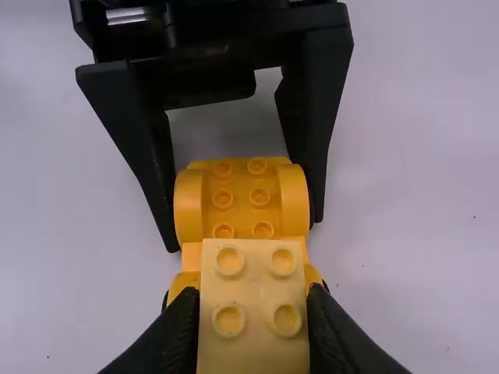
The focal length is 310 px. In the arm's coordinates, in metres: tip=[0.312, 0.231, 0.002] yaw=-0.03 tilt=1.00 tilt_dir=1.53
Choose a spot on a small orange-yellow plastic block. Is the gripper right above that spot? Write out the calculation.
Small orange-yellow plastic block: pixel (253, 331)
Spot straight below the gripper: (252, 302)
Error right in the image ≈ 0.000 m
Error up in the image ≈ -0.010 m
Image right, in the arm's axes = (cos(yaw), sin(yaw)) = (cos(-0.03), sin(-0.03)) = (1.000, -0.030)
Image up, in the arm's axes = (-sin(yaw), cos(yaw)) = (0.030, 1.000)
Move = error right * image right + error up * image up = 0.000 * (1.000, -0.030) + (-0.010) * (0.030, 1.000) = (0.000, -0.010) m
New position = tip + move = (0.312, 0.231) + (0.000, -0.010) = (0.312, 0.221) m
Length of the move = sqrt(0.000^2 + (-0.010)^2) = 0.010 m
Lined up (within 0.02 m)? 0.010 < 0.02, so yes
